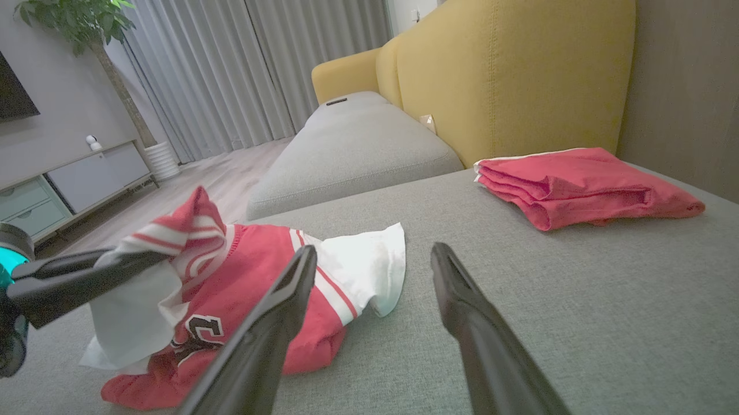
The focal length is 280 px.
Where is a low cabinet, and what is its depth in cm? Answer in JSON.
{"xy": [86, 179], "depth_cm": 204.3}
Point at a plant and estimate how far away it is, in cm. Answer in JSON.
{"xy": [75, 23], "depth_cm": 224.5}
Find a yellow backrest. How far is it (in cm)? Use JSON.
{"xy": [507, 69], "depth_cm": 51.4}
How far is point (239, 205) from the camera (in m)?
1.74
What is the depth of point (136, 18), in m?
2.98
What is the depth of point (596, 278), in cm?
21.1
